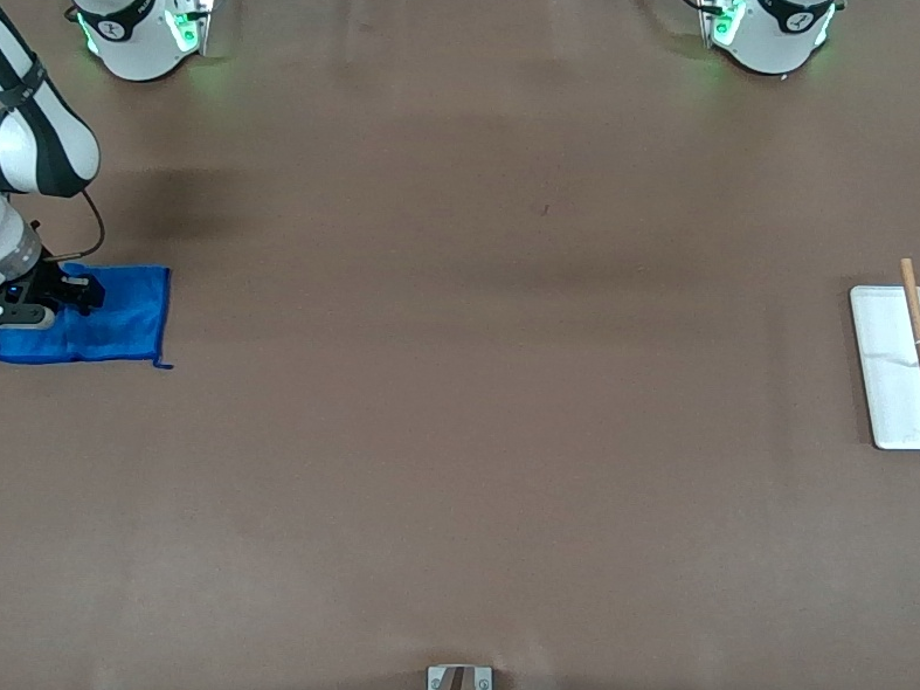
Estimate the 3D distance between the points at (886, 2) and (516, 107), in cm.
69.2
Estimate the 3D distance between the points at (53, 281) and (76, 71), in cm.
47.5
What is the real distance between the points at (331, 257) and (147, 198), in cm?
32.5
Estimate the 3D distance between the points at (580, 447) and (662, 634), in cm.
25.9
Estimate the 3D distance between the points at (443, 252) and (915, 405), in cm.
71.4
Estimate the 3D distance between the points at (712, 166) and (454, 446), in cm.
61.4
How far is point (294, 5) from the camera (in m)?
1.359
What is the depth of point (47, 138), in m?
0.861
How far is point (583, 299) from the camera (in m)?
1.147
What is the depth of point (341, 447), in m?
1.082
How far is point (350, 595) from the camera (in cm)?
101.1
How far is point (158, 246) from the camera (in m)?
1.199
